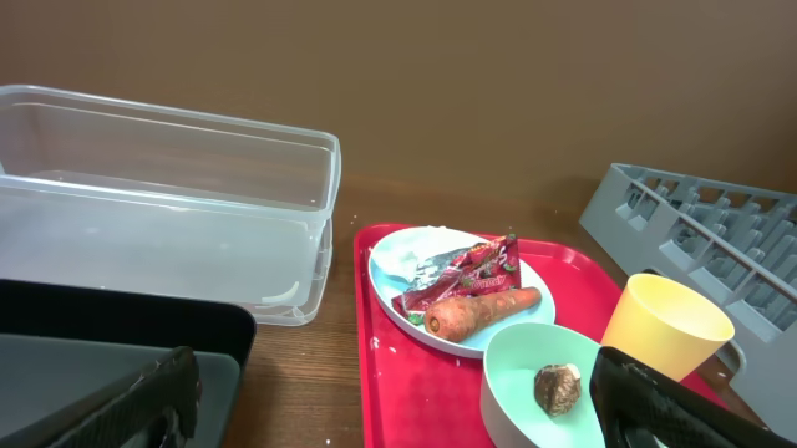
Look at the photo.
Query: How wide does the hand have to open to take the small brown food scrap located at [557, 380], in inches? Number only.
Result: 1.3
